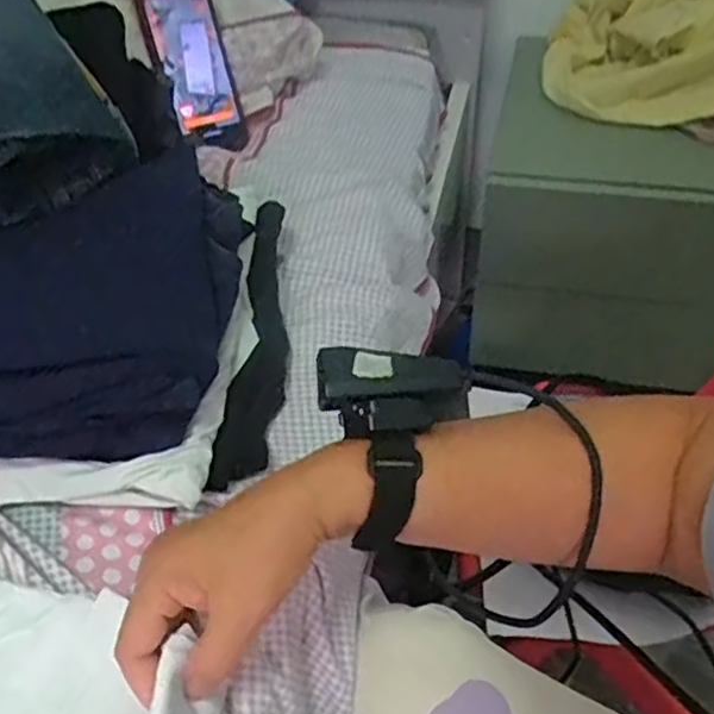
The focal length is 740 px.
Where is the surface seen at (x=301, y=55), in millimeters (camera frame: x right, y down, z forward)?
(-55, -297, 744)

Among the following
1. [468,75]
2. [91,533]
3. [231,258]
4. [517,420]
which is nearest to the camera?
[517,420]

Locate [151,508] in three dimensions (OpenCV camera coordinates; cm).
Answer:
(-12.3, 9.1, 43.7)

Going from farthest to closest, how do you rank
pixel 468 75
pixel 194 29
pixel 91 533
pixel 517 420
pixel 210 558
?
pixel 468 75, pixel 194 29, pixel 91 533, pixel 517 420, pixel 210 558

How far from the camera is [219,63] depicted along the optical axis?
0.710m

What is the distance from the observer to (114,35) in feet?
1.967

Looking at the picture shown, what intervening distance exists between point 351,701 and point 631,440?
0.738 ft

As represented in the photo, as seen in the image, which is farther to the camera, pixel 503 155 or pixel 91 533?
pixel 503 155

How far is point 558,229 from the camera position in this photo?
0.807 m

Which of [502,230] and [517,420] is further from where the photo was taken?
[502,230]

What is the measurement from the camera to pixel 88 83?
1.690ft

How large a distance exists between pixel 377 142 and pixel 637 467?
0.427 metres

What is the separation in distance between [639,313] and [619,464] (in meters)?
0.508

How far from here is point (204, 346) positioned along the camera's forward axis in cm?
43.6

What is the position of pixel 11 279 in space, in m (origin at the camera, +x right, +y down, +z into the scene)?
(-0.219, -0.049, 0.468)

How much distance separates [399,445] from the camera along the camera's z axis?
1.168 feet

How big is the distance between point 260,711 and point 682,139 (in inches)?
26.29

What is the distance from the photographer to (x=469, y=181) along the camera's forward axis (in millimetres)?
1048

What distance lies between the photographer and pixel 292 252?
0.605 m

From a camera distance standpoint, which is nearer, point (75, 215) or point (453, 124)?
point (75, 215)

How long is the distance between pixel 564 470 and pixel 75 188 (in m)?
0.363

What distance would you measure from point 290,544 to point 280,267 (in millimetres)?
307

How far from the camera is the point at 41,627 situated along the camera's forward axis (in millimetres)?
386
